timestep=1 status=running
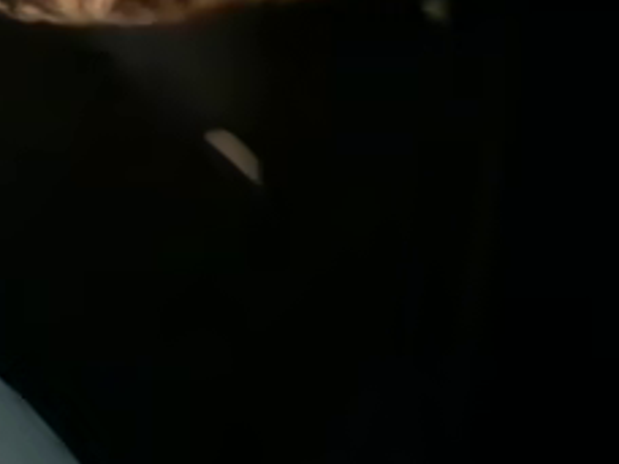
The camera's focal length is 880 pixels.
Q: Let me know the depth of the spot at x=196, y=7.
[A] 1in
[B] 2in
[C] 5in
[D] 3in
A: D
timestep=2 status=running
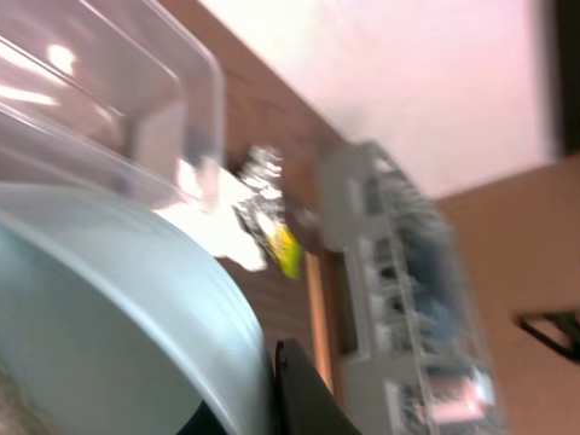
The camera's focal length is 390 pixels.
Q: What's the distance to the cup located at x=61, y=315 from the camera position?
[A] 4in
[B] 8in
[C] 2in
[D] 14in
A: A
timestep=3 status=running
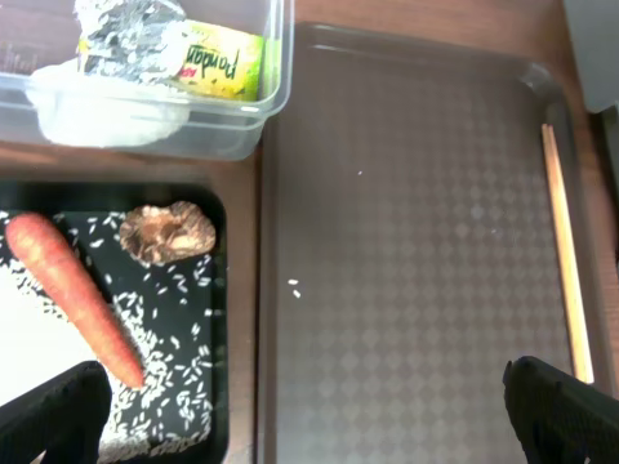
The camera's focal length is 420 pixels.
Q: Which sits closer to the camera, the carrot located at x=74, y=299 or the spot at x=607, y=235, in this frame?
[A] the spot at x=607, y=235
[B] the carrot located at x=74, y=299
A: B
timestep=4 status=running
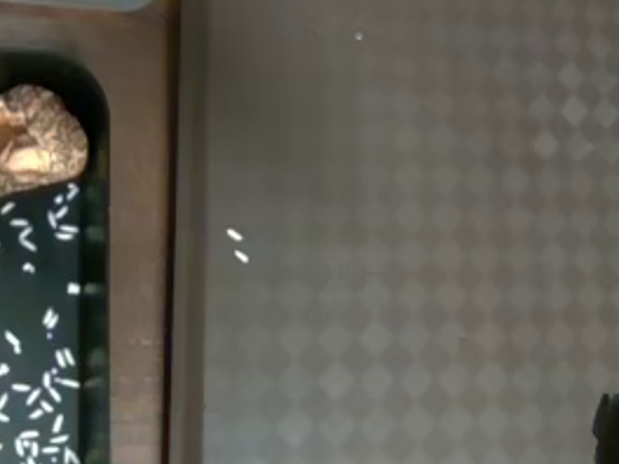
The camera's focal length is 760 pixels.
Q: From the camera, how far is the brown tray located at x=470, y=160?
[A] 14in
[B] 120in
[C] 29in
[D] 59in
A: A
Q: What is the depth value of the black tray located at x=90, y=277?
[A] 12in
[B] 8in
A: A
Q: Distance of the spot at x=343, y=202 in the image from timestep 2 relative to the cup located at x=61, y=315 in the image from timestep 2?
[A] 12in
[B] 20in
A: B
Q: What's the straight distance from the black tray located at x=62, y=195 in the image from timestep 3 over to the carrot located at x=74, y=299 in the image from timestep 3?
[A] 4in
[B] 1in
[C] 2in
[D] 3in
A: D
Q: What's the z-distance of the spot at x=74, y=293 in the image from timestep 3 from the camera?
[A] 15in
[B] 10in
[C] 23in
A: B
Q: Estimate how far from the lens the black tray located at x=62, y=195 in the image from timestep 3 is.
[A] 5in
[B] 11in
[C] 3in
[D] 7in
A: B
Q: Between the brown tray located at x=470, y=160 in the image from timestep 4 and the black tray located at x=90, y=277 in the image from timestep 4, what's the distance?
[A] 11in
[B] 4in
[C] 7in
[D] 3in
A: C
